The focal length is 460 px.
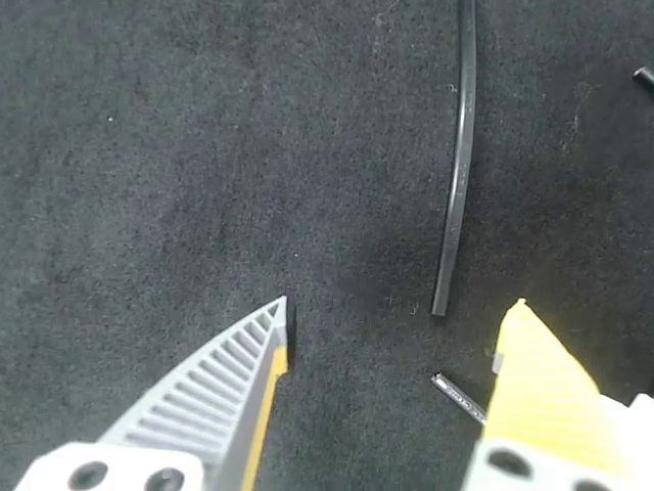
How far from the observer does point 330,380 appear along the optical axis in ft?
0.536

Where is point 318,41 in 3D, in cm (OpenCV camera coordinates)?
(0.1, -6.4, 15.1)

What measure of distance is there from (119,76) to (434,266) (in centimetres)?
12.2

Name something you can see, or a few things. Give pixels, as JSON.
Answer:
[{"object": "thin black cable", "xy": [456, 183]}]

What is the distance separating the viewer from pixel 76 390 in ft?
0.530

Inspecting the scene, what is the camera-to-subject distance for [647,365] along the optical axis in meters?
0.166

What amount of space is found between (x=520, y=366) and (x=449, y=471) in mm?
96

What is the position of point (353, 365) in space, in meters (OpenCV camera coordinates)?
(0.013, 0.044, 0.163)

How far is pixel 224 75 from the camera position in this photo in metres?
0.151

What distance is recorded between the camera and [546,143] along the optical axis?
0.513 ft

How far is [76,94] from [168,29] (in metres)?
0.036

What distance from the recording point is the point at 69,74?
15.0 centimetres

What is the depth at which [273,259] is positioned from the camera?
15.8 centimetres

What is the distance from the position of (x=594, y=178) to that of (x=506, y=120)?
0.036 m

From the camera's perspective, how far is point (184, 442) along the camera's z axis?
80 mm
